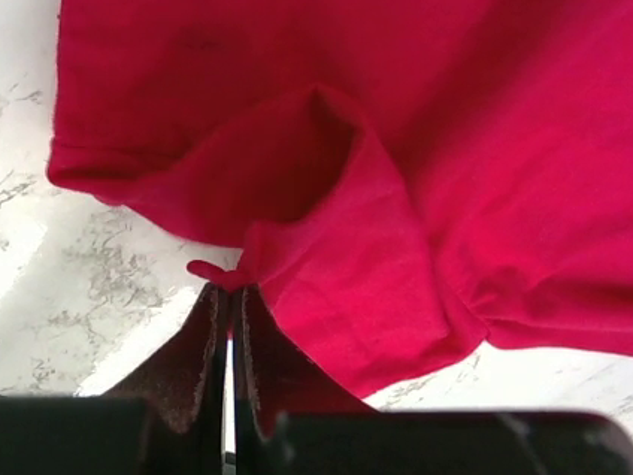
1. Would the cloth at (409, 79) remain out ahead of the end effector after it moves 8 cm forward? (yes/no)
no
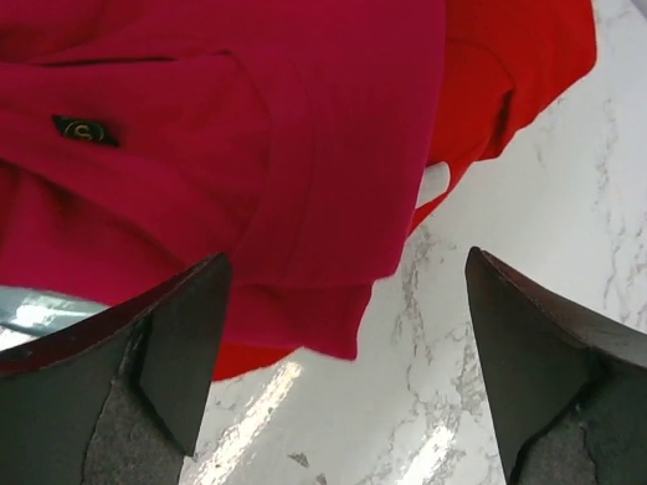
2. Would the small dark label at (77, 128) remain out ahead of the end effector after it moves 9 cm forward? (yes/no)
no
